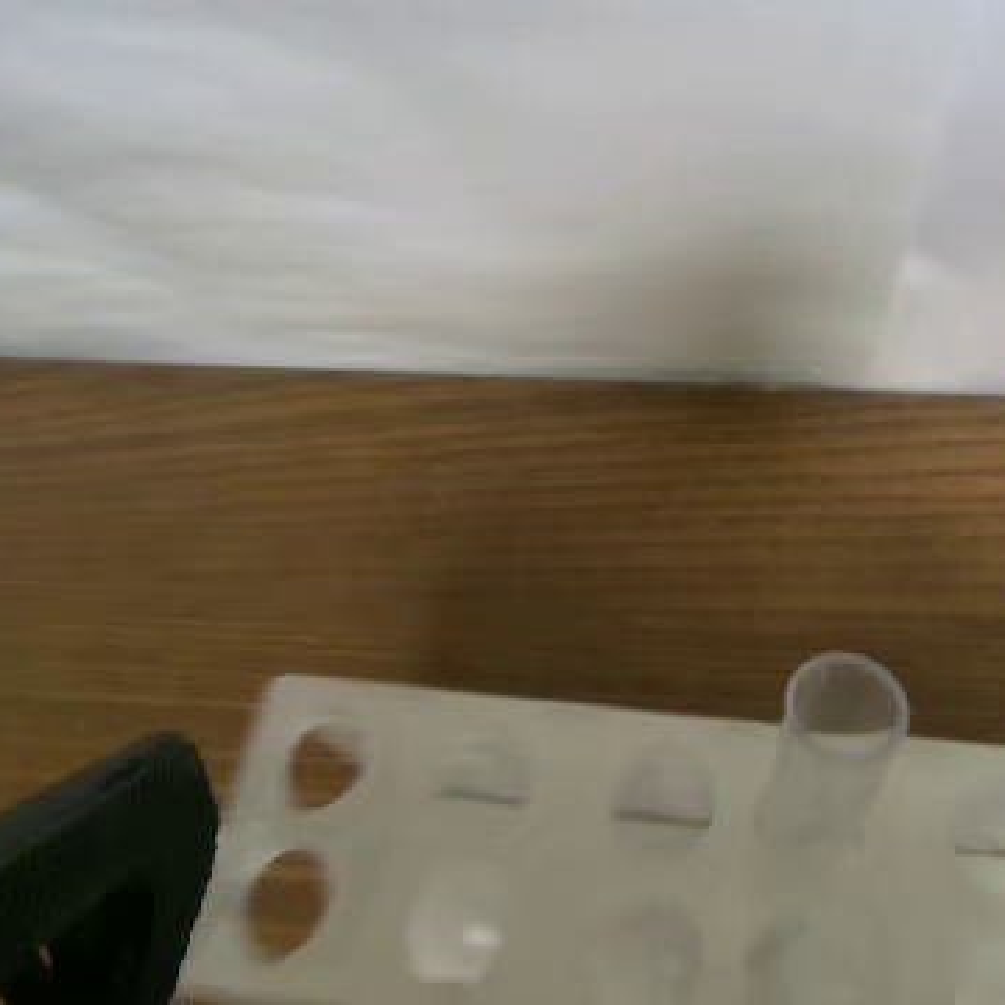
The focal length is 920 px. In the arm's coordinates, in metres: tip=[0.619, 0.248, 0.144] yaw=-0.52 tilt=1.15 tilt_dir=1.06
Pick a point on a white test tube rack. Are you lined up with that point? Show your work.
White test tube rack: pixel (584, 836)
Where the gripper would land if it went straight down: (678, 880)
Offset right in the picture ≈ -0.016 m
Offset up in the picture ≈ 0.006 m
Picture right, in the arm's axes = (cos(yaw), sin(yaw)) = (cos(-0.52), sin(-0.52)) = (0.868, -0.497)
Picture up, in the arm's axes = (-sin(yaw), cos(yaw)) = (0.497, 0.868)
Move = offset right × picture right + offset up × picture up = -0.016 × (0.868, -0.497) + 0.006 × (0.497, 0.868) = (-0.011, 0.013) m
Target = tip + move = (0.619, 0.248) + (-0.011, 0.013) = (0.608, 0.261) m
Length of the move = √((-0.011)² + 0.013²) = 0.017 m
Lined up (within 0.02 m)? 0.017 < 0.02, so yes
